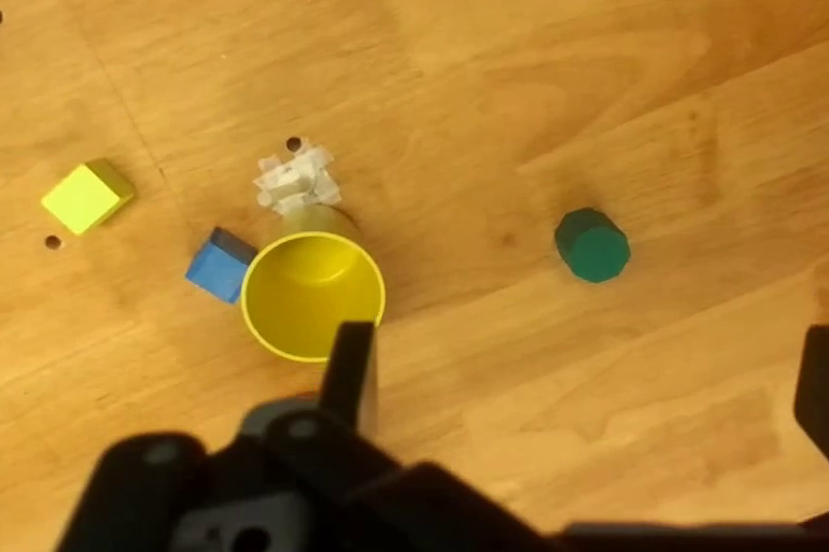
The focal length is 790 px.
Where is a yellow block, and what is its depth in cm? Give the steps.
Location: (85, 197)
Edges: (60, 222), (117, 170)
Apparent span = √((117 - 60)² + (222 - 170)²) = 77 px
Real span ≈ 4.3 cm
Distance = focal length · real span / apparent span = 790 · 4.3 / 77 = 44.1 cm
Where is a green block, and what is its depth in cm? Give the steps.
Location: (593, 246)
Edges: (563, 216), (618, 275)
Apparent span = √((618 - 563)² + (275 - 216)²) = 81 px
Real span ≈ 5.2 cm
Distance = focal length · real span / apparent span = 790 · 5.2 / 81 = 50.7 cm
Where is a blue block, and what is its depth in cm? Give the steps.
Location: (219, 267)
Edges: (207, 292), (239, 237)
Apparent span = √((239 - 207)² + (292 - 237)²) = 64 px
Real span ≈ 3.8 cm
Distance = focal length · real span / apparent span = 790 · 3.8 / 64 = 46.9 cm
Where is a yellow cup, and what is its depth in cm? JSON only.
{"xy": [311, 297], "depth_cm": 49.8}
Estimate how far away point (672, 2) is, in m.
0.476
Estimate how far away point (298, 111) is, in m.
0.474
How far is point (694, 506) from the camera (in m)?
0.624
